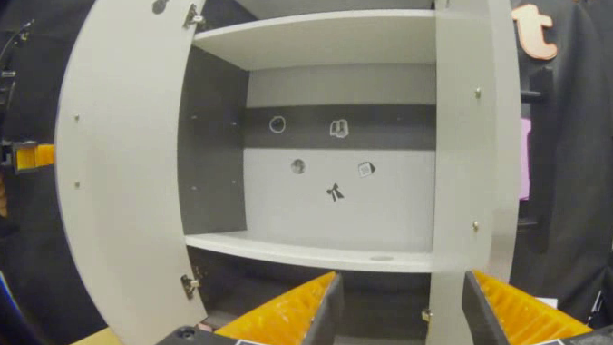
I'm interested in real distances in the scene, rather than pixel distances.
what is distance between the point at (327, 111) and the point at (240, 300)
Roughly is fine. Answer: Estimated: 22 inches.
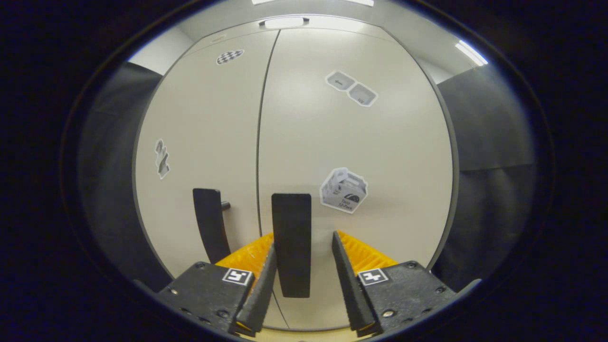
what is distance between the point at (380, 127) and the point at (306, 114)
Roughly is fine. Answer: Estimated: 3 inches.
